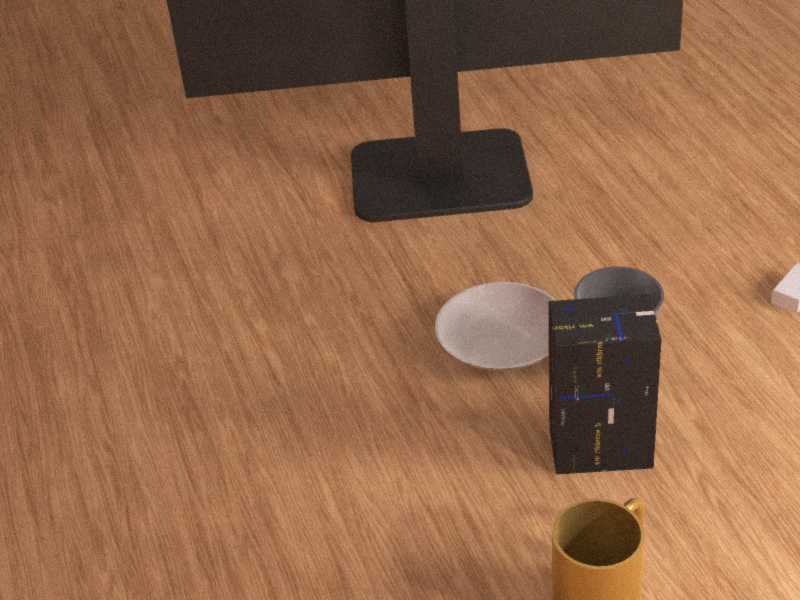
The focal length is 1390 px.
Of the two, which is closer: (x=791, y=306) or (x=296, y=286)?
(x=791, y=306)

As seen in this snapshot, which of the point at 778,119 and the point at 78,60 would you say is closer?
the point at 778,119

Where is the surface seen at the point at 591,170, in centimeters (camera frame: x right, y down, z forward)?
(23.9, -16.2, 173.1)

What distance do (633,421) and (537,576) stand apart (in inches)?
6.77

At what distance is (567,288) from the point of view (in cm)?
155.8

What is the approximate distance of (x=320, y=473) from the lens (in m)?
1.37

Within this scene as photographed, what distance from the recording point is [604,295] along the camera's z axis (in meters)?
1.45

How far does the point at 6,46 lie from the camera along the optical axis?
209.6cm

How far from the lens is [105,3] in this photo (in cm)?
218.1

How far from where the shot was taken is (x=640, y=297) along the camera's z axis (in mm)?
1277

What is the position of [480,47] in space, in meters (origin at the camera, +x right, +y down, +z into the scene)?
(0.095, -0.297, 1.627)

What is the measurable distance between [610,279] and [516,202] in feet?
0.88

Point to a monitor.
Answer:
(432, 61)

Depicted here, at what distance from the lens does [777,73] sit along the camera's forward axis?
6.150 ft

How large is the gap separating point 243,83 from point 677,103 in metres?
0.59

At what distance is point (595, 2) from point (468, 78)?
0.35 meters

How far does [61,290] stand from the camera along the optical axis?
1.62m

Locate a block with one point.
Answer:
(788, 291)

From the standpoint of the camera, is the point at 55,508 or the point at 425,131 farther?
the point at 425,131
